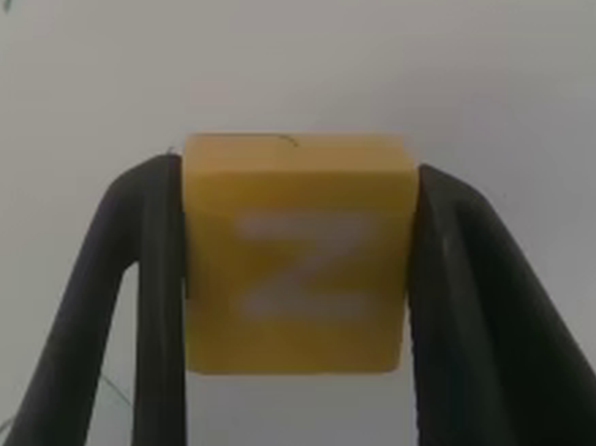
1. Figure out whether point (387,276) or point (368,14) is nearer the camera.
point (387,276)
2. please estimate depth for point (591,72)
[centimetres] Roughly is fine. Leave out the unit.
17
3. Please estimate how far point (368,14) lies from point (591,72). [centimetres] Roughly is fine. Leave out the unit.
4
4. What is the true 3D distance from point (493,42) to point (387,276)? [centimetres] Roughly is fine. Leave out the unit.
7
